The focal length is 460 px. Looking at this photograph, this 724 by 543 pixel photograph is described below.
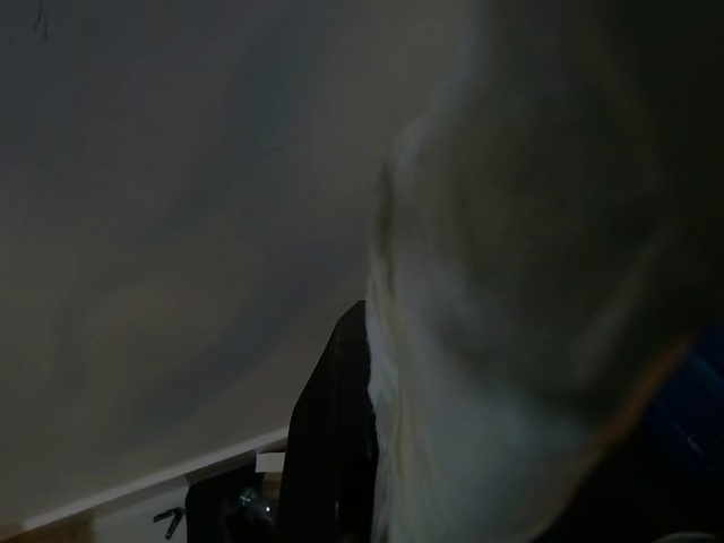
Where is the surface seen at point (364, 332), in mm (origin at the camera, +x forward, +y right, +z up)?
(81, 0, -11)

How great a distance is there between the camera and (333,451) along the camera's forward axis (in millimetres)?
68

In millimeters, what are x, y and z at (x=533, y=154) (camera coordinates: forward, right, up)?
(143, 52, 36)

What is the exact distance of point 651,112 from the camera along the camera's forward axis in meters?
0.15

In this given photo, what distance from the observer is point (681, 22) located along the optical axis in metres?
0.15

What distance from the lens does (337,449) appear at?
67 mm

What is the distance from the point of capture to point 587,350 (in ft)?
0.40

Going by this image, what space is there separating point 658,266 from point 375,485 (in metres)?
0.12

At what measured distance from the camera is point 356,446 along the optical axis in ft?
0.22

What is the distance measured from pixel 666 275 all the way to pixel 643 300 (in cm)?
1.2

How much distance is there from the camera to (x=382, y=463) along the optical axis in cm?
6.9

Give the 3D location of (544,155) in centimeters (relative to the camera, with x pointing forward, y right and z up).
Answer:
(14.3, 5.6, 3.6)

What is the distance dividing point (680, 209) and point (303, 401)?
134 mm

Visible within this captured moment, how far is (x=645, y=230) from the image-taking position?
14.4 centimetres

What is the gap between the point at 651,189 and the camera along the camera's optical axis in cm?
14.6

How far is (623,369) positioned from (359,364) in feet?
0.29
